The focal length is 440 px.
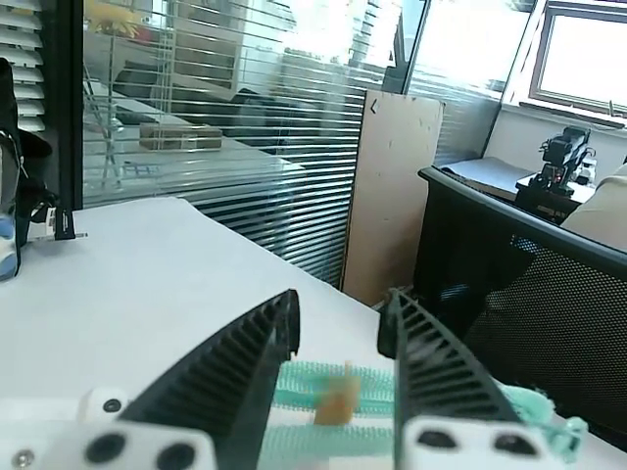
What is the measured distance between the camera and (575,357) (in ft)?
1.89

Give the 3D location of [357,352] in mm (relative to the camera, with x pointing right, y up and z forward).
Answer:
(38, -135, 510)

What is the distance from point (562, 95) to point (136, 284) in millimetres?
2169

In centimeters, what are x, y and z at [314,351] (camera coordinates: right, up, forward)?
(-1.0, -13.0, 49.5)

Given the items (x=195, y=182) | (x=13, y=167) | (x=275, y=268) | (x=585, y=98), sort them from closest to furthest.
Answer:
(x=13, y=167)
(x=275, y=268)
(x=195, y=182)
(x=585, y=98)

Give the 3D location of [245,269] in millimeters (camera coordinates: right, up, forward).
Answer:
(-112, -49, 629)

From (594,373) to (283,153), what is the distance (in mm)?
780

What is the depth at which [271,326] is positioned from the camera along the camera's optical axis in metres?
0.12

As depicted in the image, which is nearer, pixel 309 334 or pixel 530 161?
pixel 309 334

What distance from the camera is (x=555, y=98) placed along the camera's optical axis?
82.39 inches

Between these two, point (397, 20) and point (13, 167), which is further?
point (397, 20)

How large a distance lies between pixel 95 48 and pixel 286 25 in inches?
16.29

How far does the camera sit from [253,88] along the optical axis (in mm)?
940

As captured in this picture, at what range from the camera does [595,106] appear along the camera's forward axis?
2008mm

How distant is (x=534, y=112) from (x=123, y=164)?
1.98 metres

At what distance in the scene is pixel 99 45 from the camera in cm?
67.7

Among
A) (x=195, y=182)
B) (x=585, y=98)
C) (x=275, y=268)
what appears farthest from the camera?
(x=585, y=98)

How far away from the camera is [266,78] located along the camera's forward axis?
37.73 inches

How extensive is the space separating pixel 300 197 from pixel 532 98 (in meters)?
1.54

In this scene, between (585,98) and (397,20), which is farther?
(585,98)

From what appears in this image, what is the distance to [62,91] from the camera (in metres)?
0.62

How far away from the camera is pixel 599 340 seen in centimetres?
55.0

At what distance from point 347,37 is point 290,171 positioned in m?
0.36
